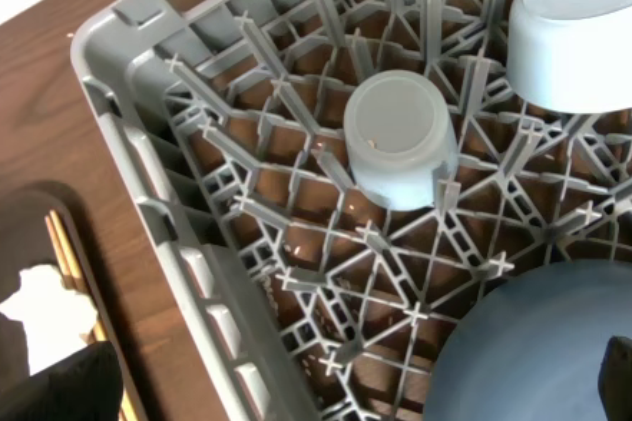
Input: As seen from the camera, a string stretched from the gripper to the white tissue at (55, 311) would run in which direction, right or left?
Output: left
Input: If I add a logo on one half, which half keeps it off the white bowl at (612, 19), left or right?
Output: left
